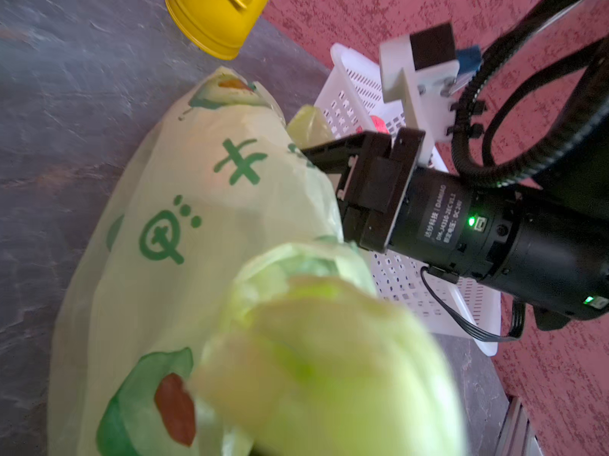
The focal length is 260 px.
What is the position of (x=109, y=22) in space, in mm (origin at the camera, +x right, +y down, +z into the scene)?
(-168, -166, 212)

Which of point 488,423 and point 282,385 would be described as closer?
point 282,385

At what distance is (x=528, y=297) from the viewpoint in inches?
5.43

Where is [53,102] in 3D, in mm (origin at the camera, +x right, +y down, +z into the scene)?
(-165, -78, 160)

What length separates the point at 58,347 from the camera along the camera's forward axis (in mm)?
122

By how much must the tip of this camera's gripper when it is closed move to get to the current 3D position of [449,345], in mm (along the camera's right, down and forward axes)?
(254, 141, 362)

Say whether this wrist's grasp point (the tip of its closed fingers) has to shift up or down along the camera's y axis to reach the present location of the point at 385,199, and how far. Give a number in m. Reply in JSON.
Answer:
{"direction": "up", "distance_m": 0.064}

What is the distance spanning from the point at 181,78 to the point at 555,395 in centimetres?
86.6

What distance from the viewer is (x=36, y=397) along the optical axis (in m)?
0.112

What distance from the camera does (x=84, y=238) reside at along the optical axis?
0.146 m

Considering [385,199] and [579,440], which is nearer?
[385,199]

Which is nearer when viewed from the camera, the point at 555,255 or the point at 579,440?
the point at 555,255

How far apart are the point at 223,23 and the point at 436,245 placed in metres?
0.291

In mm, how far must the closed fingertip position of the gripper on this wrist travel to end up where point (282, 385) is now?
35

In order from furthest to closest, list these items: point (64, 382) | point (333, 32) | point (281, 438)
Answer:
point (333, 32), point (64, 382), point (281, 438)

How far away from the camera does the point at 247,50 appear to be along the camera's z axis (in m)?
0.355

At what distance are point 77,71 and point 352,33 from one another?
1.650ft

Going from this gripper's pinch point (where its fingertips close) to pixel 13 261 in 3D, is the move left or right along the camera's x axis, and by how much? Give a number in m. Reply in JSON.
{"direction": "left", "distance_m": 0.142}

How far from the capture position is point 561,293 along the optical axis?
5.09 inches

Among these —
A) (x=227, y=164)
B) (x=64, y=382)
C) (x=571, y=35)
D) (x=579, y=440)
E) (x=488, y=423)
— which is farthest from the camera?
(x=571, y=35)

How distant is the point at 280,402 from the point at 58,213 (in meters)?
0.165

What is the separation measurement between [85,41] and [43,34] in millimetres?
25

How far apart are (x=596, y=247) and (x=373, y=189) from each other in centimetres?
10.3

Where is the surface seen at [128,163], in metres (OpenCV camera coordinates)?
(-0.128, -0.044, 0.180)

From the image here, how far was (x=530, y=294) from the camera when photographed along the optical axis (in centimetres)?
13.6

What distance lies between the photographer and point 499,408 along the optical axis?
0.507 m

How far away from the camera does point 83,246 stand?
0.144 metres
